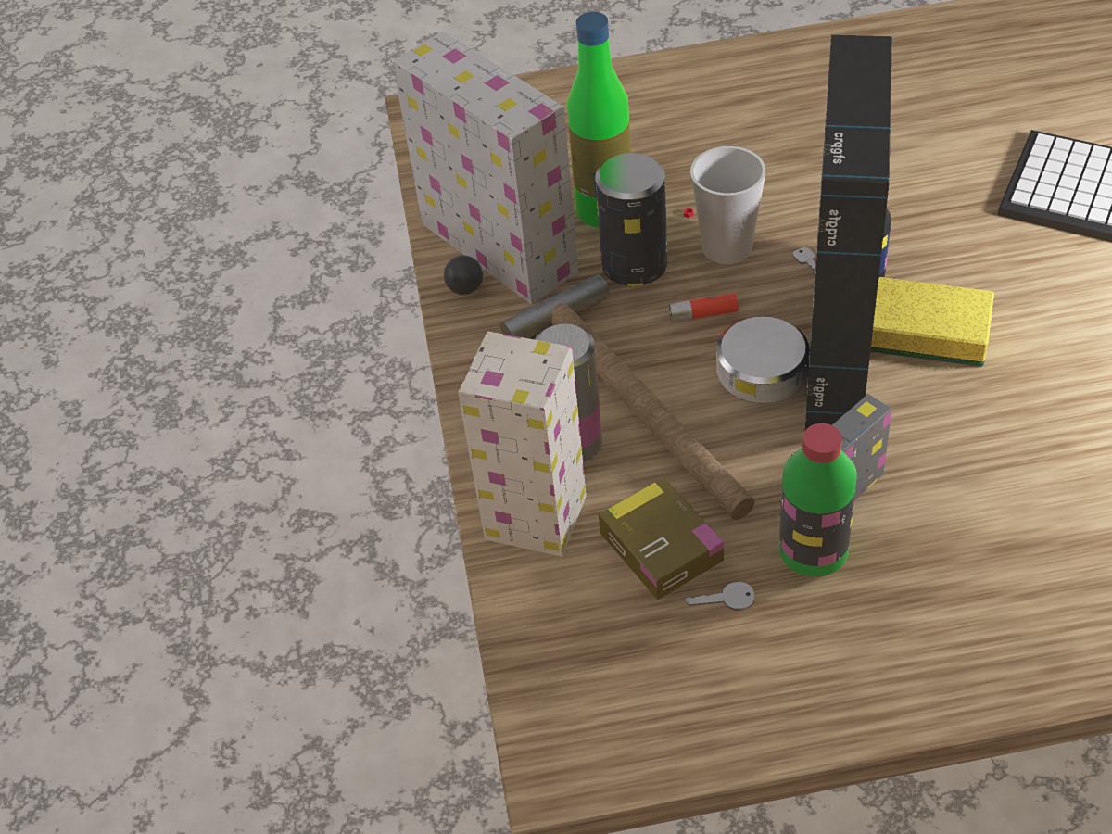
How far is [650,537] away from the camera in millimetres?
1321

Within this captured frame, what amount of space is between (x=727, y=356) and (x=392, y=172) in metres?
1.456

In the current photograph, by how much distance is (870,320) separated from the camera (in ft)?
4.271

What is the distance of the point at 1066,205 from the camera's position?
5.132 ft

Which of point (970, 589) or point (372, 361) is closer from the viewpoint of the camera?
point (970, 589)

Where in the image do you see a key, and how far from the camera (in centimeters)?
(805, 257), 156.3 centimeters

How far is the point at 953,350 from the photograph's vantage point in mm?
1448

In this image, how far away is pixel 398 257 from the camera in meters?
2.630

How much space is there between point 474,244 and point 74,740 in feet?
3.120

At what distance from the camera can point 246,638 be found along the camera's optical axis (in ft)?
7.057

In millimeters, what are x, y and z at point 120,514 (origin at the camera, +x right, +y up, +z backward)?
(-641, -144, -2310)

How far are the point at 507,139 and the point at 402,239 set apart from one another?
127.6 centimetres

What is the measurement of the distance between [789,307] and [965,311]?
167 millimetres

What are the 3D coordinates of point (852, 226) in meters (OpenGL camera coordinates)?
(0.232, 0.149, -1.228)

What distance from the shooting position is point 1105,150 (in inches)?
63.51

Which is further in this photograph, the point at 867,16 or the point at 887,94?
the point at 867,16

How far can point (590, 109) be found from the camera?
1.510 metres

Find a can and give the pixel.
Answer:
(632, 219)

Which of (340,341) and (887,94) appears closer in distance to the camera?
(887,94)
